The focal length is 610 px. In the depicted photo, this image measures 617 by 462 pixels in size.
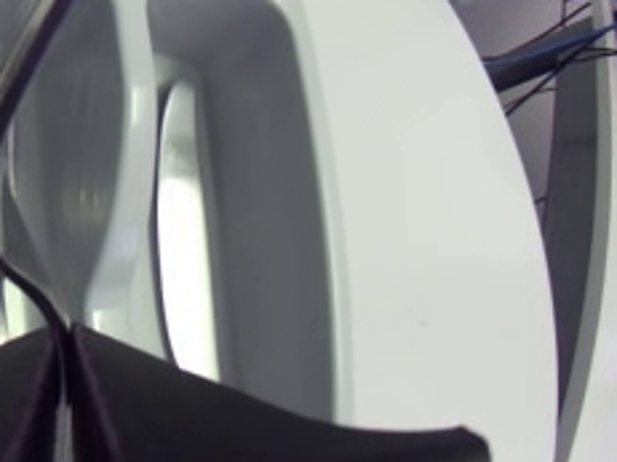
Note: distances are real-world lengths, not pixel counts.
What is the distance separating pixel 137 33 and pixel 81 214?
0.05m

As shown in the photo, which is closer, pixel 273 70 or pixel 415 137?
pixel 273 70

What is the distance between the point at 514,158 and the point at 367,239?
193 mm

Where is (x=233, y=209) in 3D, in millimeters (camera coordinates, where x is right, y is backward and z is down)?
(-26, -212, -7)

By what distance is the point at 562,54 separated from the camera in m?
0.85

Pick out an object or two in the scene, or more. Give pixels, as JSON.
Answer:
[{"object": "silver fork", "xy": [9, 89]}, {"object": "knife", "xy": [161, 188]}]

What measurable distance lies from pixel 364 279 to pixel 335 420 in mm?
107

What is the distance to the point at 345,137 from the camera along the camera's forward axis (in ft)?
0.95

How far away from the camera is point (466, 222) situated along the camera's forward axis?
361mm

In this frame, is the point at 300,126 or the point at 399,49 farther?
the point at 399,49

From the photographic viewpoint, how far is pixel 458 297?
345 mm

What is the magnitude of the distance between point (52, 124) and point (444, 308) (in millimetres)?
239

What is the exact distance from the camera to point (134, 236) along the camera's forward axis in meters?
0.16

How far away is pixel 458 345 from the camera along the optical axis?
1.117 ft

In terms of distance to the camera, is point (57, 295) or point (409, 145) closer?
point (57, 295)

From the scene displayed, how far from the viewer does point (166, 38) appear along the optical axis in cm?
19.5

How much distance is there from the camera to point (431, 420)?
31.8 centimetres

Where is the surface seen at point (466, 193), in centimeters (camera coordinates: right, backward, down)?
(9.9, -36.6, -2.0)
